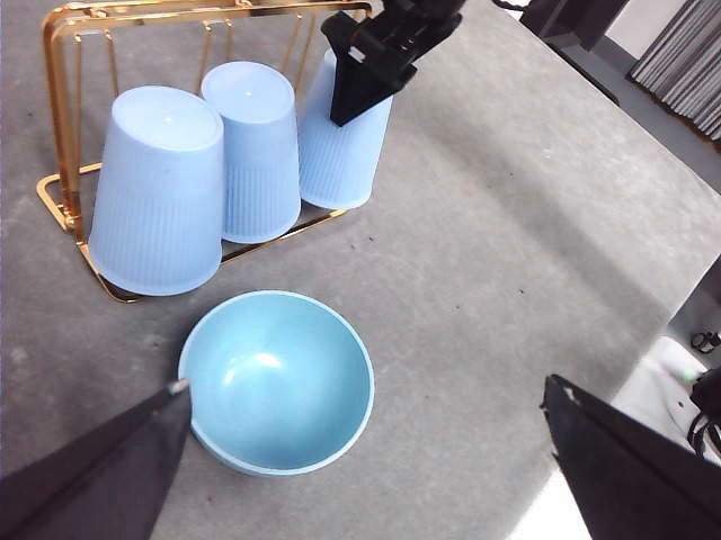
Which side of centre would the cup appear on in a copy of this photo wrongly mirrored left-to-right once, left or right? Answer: Right
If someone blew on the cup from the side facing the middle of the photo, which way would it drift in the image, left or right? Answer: Left
